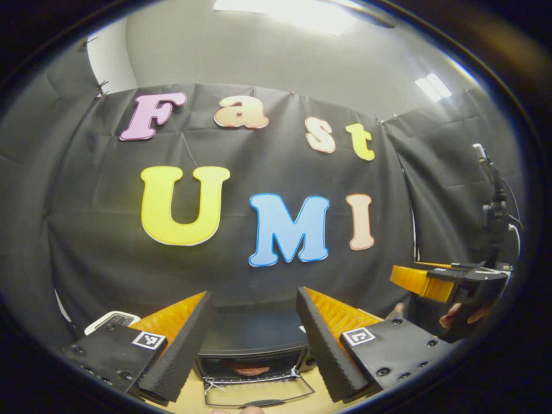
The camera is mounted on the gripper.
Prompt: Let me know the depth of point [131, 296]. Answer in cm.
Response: 46.1 cm from the camera.

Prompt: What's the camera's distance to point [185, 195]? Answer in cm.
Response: Depth: 60.5 cm.

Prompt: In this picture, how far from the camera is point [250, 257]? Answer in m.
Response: Depth: 0.670 m.

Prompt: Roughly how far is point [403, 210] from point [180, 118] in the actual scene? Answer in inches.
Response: roughly 51.7 in

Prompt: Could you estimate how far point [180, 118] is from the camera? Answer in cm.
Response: It's roughly 63.3 cm from the lens.

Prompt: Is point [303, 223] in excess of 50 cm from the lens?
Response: Yes

